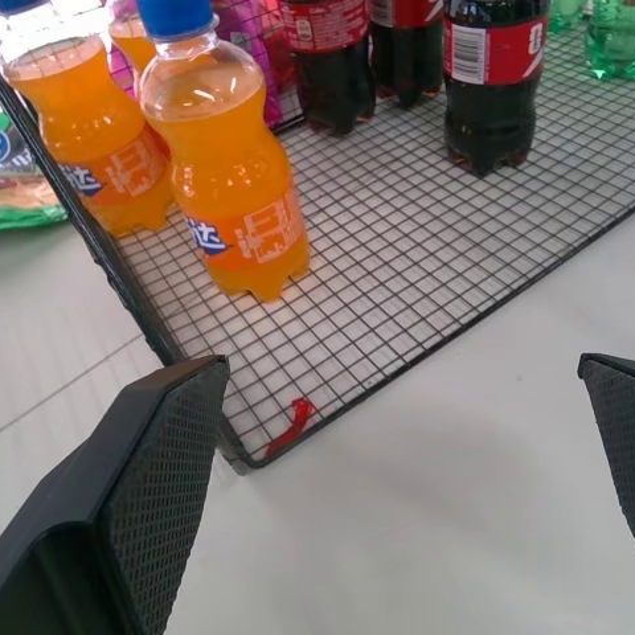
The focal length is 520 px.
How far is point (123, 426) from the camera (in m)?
0.070
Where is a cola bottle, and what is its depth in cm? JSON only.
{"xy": [494, 39], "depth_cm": 27.6}
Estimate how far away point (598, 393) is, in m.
0.098
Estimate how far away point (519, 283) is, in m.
0.279
